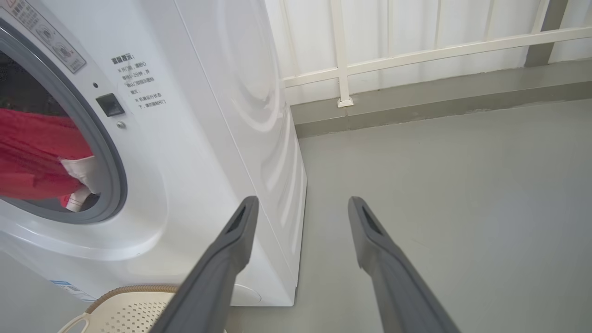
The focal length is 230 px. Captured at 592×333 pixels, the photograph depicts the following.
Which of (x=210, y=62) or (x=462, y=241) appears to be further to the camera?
(x=462, y=241)

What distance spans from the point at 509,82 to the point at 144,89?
1.367 m

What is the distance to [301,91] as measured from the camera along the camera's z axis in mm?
1245

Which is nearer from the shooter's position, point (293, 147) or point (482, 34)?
point (293, 147)

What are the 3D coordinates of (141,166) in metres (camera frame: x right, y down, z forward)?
(-0.196, -0.025, 0.286)

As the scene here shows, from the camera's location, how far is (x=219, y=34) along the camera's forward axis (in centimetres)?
27.8

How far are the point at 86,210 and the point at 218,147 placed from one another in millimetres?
298

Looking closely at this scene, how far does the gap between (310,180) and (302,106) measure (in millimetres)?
625

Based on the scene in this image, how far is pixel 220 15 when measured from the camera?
0.286 meters

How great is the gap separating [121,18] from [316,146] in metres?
0.906

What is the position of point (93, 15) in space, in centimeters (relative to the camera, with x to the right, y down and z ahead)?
(-15.9, -13.4, 16.7)

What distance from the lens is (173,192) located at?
283 mm

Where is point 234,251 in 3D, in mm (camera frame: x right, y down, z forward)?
(-21, 23, 79)

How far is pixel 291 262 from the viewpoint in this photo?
0.491 meters

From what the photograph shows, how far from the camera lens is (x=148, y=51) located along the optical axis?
18.2 centimetres

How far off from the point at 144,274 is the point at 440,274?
2.013 feet

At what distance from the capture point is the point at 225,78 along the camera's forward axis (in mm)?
281

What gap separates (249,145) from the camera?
0.337 m

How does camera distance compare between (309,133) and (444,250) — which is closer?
(444,250)

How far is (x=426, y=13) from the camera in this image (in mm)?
924

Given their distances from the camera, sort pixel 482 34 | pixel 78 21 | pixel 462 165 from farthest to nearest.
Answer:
pixel 482 34 > pixel 462 165 > pixel 78 21

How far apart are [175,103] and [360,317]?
0.491 metres

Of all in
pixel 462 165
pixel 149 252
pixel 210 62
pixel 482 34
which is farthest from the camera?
pixel 482 34
